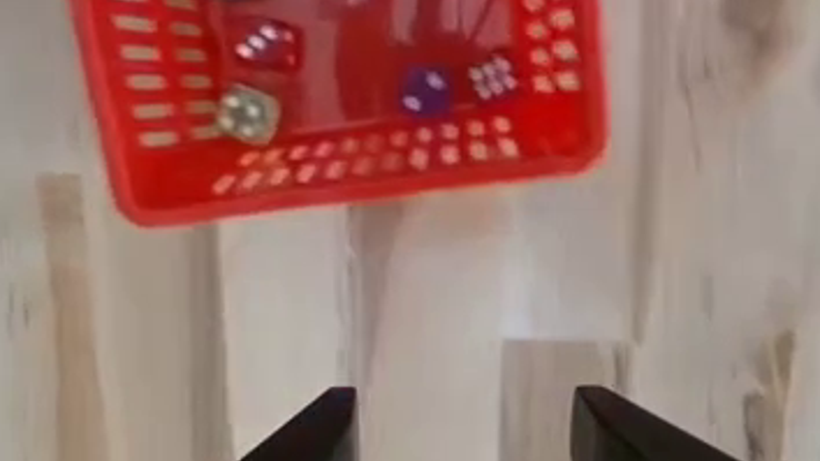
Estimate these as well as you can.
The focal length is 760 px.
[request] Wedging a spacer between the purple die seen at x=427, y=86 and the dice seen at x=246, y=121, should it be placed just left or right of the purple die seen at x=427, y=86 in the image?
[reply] left
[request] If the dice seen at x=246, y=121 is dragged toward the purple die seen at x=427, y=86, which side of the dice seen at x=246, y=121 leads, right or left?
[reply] right
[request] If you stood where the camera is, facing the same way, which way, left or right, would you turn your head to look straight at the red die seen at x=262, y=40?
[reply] left
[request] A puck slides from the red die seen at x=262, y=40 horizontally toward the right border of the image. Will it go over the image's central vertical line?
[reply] yes
